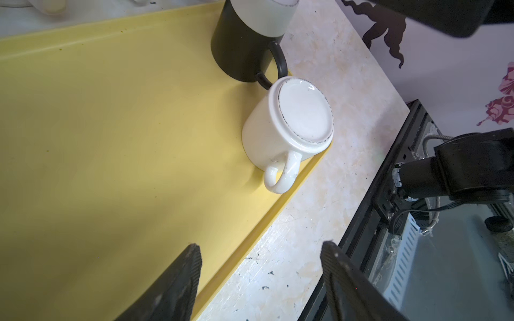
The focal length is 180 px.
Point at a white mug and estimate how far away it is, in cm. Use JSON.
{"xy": [288, 128], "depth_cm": 16.3}
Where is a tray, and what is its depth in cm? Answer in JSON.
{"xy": [129, 176], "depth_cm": 16.7}
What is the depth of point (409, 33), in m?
0.471
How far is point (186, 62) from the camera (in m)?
0.228
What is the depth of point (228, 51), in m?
0.227
